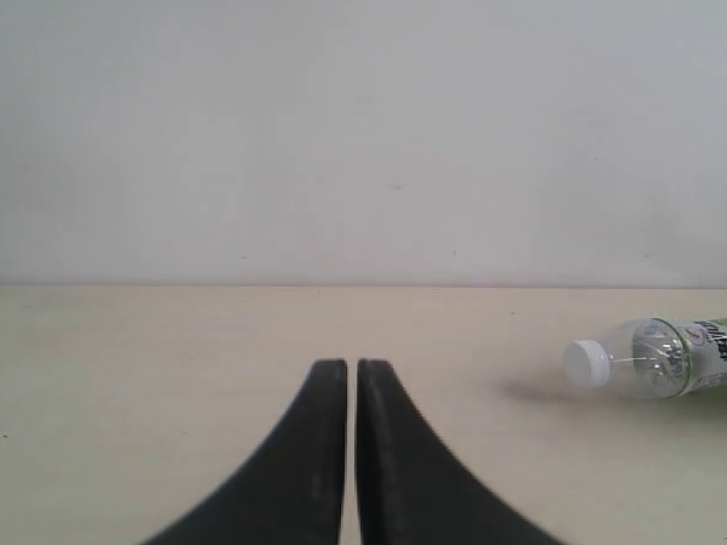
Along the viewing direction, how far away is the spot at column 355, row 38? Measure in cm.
60.9

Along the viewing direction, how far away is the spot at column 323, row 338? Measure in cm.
60.6

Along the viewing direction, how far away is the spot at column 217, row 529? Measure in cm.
6.4

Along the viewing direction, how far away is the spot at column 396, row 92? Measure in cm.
63.9

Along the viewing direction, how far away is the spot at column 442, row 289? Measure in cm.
73.4

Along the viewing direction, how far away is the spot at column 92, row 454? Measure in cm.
43.4

